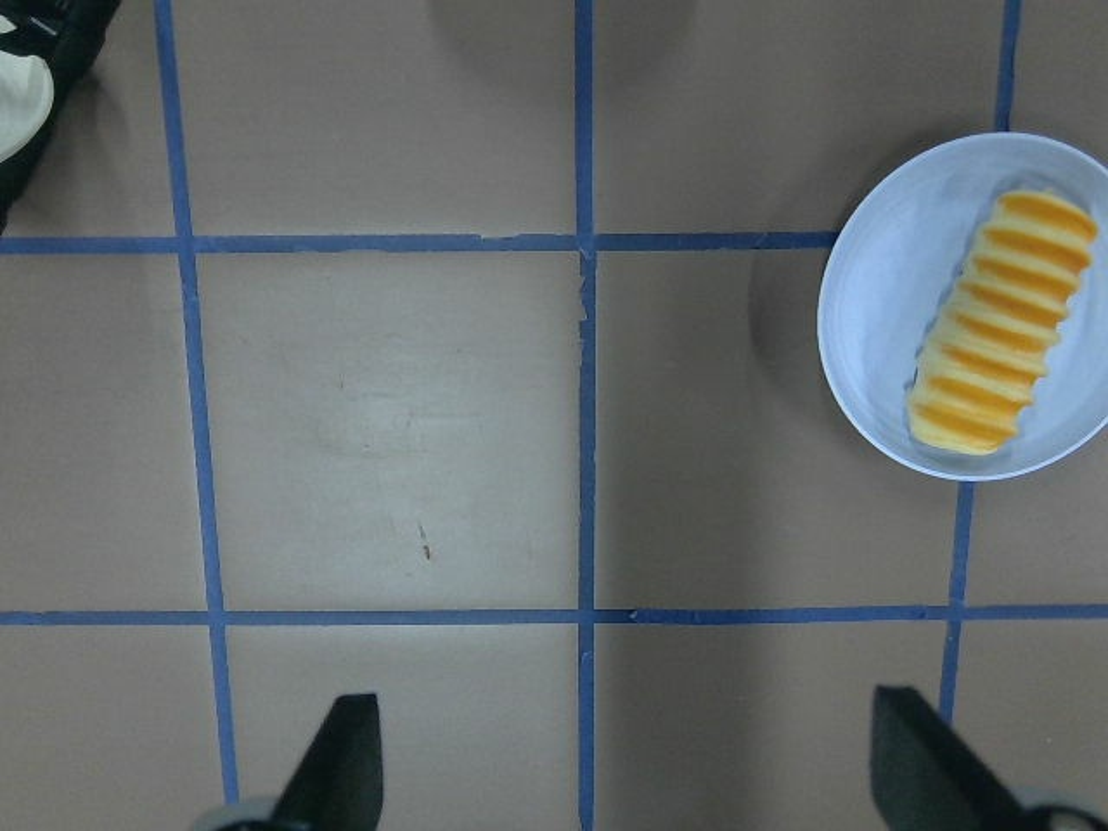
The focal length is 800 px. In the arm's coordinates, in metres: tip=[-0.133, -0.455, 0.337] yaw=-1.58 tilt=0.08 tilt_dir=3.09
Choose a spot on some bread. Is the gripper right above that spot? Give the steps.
Bread: at (1003, 319)
Where the gripper would land: (580, 409)
Offset right in the image ~ 0.234 m
Offset up in the image ~ 0.057 m
Image right, in the arm's axes = (cos(yaw), sin(yaw)) = (cos(-1.58), sin(-1.58)) = (-0.009, -1.000)
Image up, in the arm's axes = (-sin(yaw), cos(yaw)) = (1.000, -0.009)
Move = offset right * image right + offset up * image up = 0.234 * (-0.009, -1.000) + 0.057 * (1.000, -0.009) = (0.055, -0.235) m
Target = tip + move = (-0.133, -0.455) + (0.055, -0.235) = (-0.078, -0.690) m
Length of the move = sqrt(0.055**2 + (-0.235)**2) = 0.241 m
Lined up (within 0.02 m)? 0.241 >= 0.02, so no
